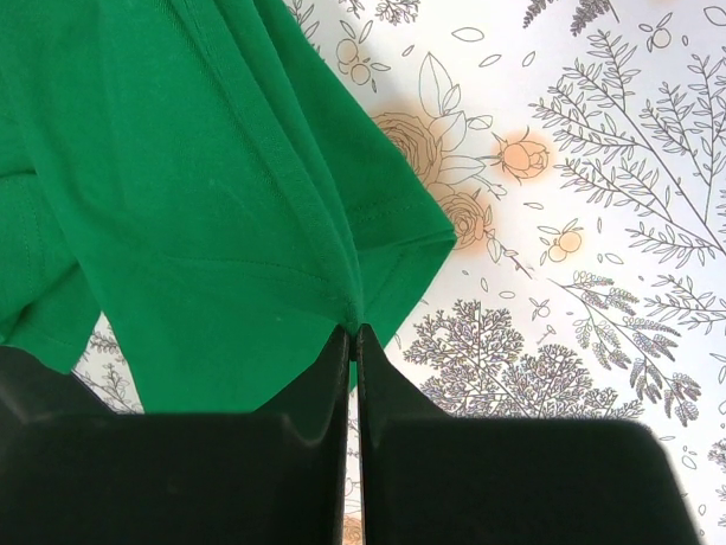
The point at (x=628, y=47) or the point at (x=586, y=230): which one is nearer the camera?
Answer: The point at (x=628, y=47).
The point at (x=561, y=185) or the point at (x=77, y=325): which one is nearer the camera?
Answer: The point at (x=561, y=185).
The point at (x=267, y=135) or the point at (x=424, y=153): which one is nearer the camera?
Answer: The point at (x=267, y=135).
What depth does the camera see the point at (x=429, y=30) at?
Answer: 18.7 centimetres.
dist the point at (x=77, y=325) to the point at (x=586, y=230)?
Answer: 27.3 centimetres.
